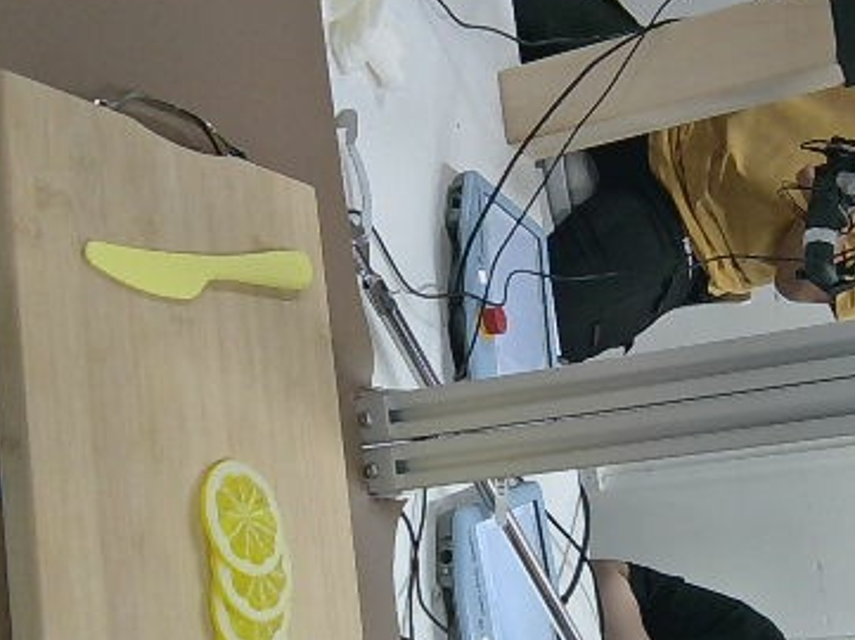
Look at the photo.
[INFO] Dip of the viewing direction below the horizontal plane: 27°
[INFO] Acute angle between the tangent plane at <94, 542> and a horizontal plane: 0°
